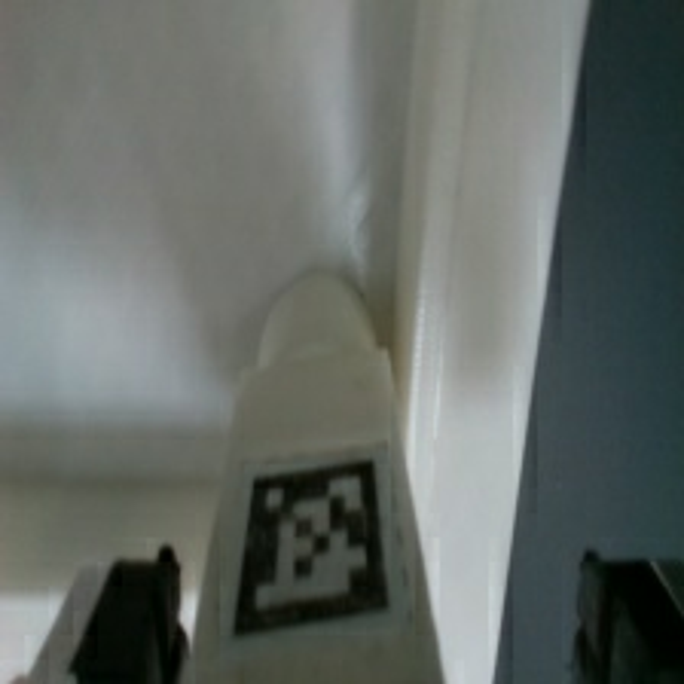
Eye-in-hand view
**Give the depth of pixel <291, 496> relative to the camera. I need it in millimeters.**
Approximately 76 millimetres

**Give the depth of pixel <65, 135> relative to the camera. I need it in millimeters.**
Approximately 114 millimetres

**Give the depth of pixel <328, 154> relative to the camera. I need it in millimeters.**
Approximately 118 millimetres

**Give the depth of pixel <7, 239> relative to the camera. I need it in millimeters.**
Approximately 118 millimetres

**Give the depth of pixel <422, 184> relative to the camera. I need it in millimeters.**
Approximately 100 millimetres

**Give the depth of pixel <312, 285> relative to the camera. I need it in millimeters.**
Approximately 121 millimetres

